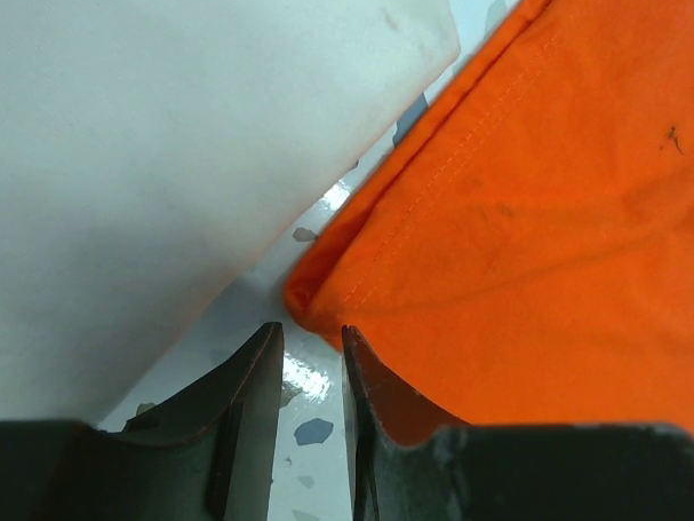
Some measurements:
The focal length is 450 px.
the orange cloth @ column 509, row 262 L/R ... right
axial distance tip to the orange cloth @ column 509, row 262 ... 4.2 cm
